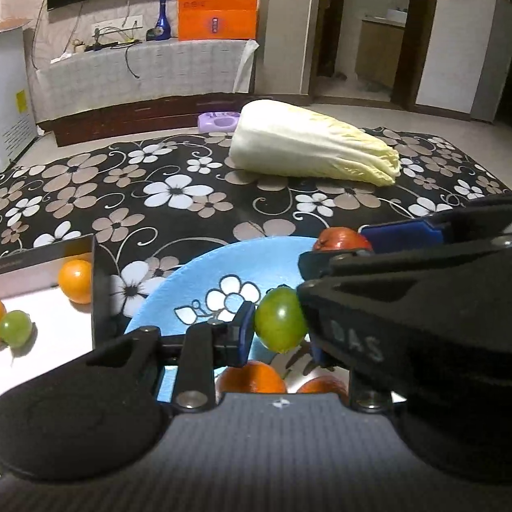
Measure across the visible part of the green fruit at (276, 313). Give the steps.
Physical span ~ 3.1 cm
Edges: (269, 291), (288, 350)
Span in pixels = sqrt((288 - 269)**2 + (350 - 291)**2) = 62 px
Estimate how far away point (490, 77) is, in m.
2.302
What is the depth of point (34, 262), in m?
0.183
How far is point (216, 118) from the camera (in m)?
1.495
